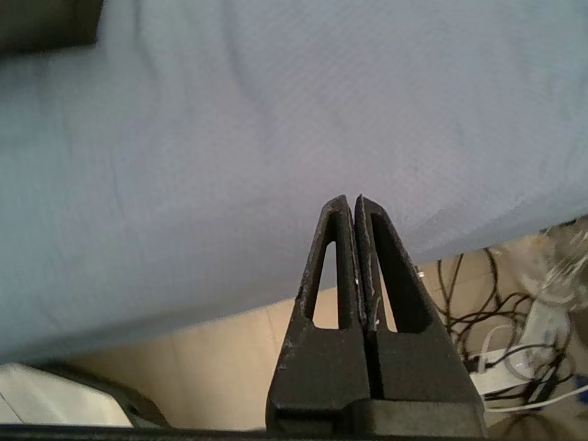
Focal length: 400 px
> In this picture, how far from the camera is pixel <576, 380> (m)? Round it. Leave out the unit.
1.05
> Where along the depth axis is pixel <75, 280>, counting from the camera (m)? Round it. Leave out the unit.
0.29
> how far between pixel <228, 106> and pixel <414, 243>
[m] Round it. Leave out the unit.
0.21
